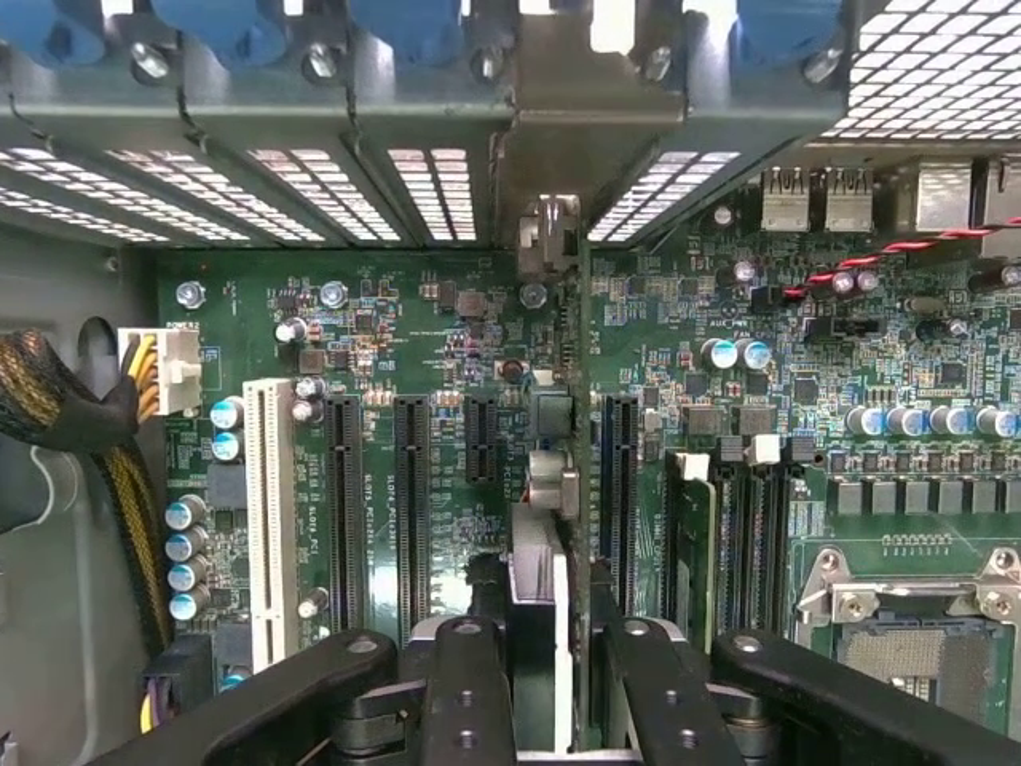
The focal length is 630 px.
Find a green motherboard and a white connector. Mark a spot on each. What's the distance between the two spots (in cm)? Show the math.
Green motherboard: at (766, 415), depth ≈ 18.5 cm
White connector: at (168, 367), depth ≈ 16.4 cm
Difference across the image ≈ 16.6 cm
Depth difference = 18.5 - 16.4 = 2.1 cm
Distance = sqrt(difference across the image^2 + depth difference^2) = sqrt(16.6^2 + 2.1^2) = 16.7 cm
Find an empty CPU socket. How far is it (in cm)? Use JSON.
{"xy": [918, 623], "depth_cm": 19.4}
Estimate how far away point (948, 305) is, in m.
0.19
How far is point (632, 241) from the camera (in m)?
0.17
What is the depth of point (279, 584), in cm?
17.7
